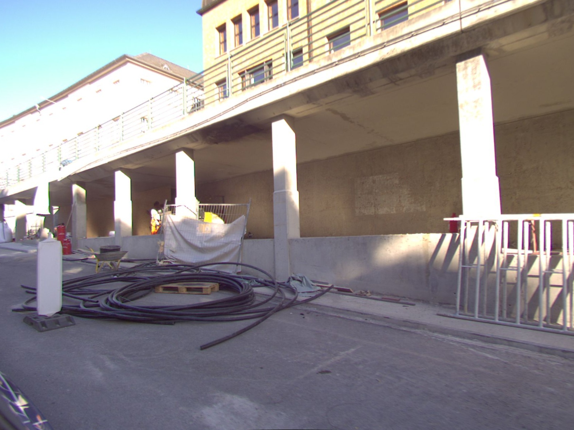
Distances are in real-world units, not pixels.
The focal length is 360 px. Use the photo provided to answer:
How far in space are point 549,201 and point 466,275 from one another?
198 inches

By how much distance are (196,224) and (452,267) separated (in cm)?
716

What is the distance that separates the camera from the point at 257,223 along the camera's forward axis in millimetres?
15497

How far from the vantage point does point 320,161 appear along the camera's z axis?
43.8 ft

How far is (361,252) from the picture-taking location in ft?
22.2

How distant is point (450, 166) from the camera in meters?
10.2

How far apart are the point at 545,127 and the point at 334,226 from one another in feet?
22.1

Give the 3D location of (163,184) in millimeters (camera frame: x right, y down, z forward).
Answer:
(-6197, -1491, 18148)

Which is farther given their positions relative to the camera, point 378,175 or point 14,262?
point 14,262

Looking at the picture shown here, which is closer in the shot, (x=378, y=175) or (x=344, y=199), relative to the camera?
(x=378, y=175)

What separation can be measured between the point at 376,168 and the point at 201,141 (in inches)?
223

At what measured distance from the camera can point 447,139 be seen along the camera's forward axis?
10320mm

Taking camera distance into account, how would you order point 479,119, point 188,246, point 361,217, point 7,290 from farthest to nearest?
point 361,217
point 188,246
point 7,290
point 479,119

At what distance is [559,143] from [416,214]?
391 cm

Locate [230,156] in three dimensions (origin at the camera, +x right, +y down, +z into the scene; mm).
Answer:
(-1962, -1997, 12549)

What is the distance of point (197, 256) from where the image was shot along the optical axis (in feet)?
33.1

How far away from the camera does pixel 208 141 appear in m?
10.2

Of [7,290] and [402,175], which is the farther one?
[402,175]

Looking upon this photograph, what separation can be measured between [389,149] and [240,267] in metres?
6.14

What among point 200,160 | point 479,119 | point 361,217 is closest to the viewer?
point 479,119

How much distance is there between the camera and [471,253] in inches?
210

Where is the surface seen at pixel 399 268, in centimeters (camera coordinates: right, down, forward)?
(198, 92, 625)

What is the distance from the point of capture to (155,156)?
11.8 metres
